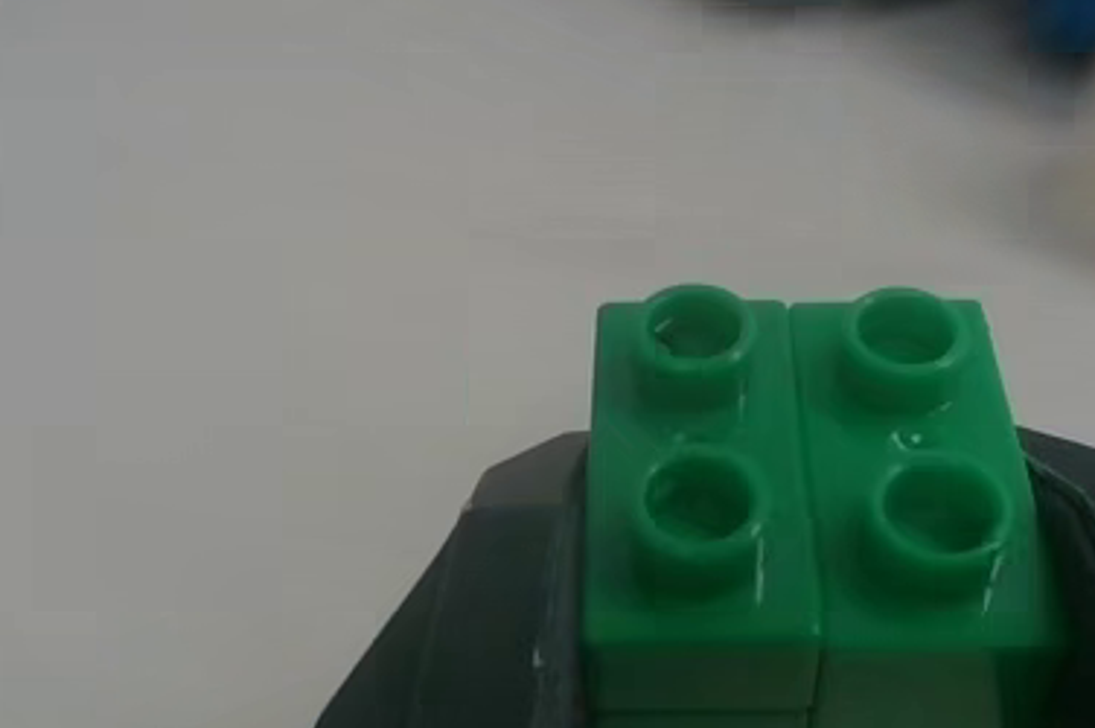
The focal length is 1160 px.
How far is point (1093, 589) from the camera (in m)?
0.069
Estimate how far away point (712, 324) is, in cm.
8.7
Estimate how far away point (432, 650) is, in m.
0.065
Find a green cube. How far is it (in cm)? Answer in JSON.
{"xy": [703, 598], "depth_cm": 7.4}
